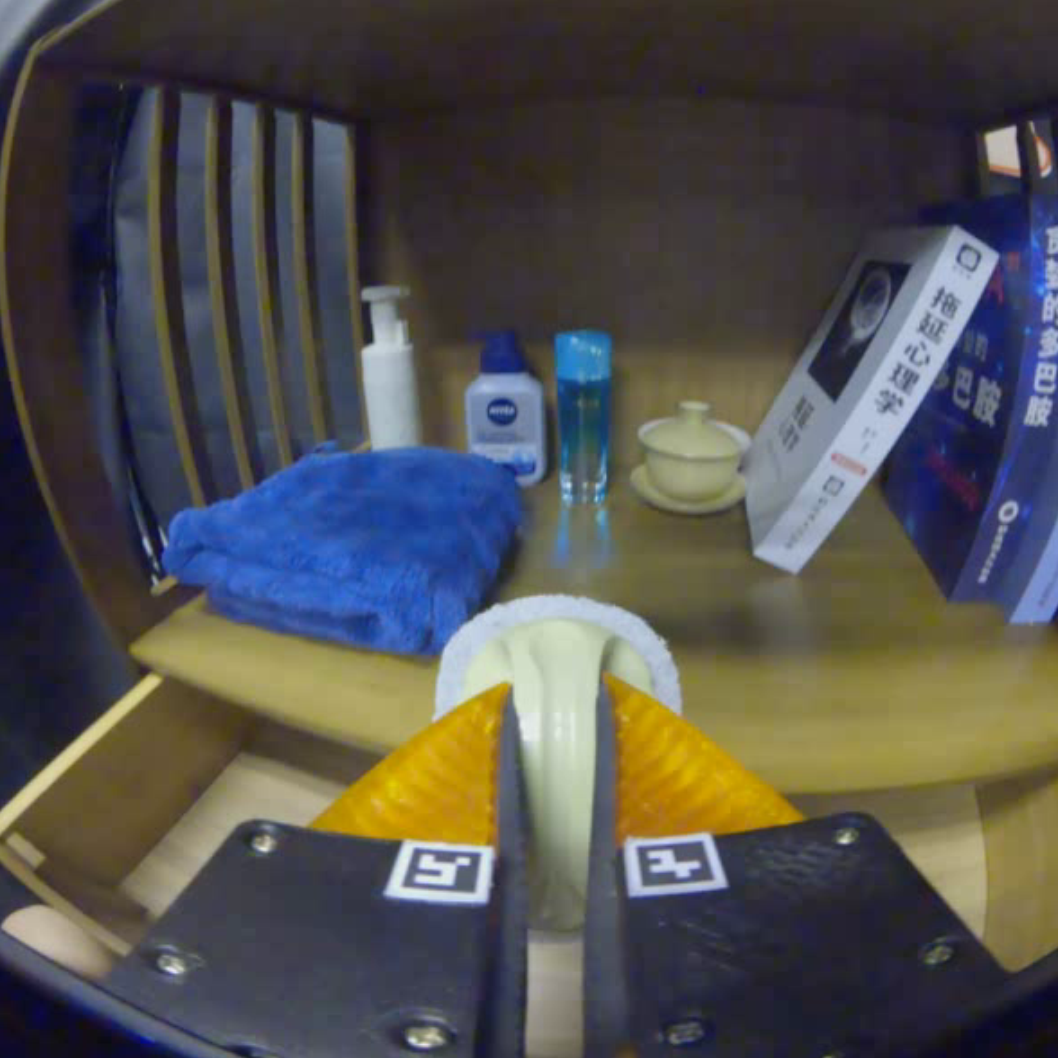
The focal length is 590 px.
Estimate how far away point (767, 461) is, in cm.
40.4
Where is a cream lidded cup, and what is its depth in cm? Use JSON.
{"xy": [691, 454], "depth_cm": 37.7}
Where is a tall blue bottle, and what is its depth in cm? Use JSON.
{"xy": [580, 414], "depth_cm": 40.6}
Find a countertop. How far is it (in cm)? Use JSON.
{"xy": [832, 673], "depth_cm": 24.9}
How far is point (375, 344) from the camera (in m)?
0.43
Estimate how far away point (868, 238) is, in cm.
38.8
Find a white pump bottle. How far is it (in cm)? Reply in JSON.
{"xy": [387, 376], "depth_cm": 43.2}
